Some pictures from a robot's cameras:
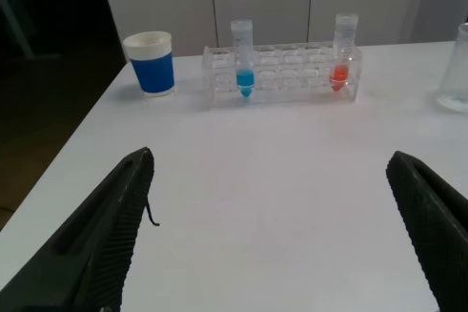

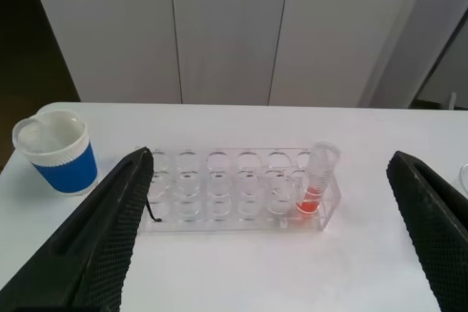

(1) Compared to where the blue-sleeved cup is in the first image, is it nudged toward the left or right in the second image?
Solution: left
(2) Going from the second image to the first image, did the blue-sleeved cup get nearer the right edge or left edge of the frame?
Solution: right edge
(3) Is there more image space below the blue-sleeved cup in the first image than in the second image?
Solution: yes
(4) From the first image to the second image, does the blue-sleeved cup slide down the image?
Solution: yes
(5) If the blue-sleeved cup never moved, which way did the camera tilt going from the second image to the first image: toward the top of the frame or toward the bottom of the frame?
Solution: toward the bottom of the frame
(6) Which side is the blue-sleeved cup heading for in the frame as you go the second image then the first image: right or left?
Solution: right
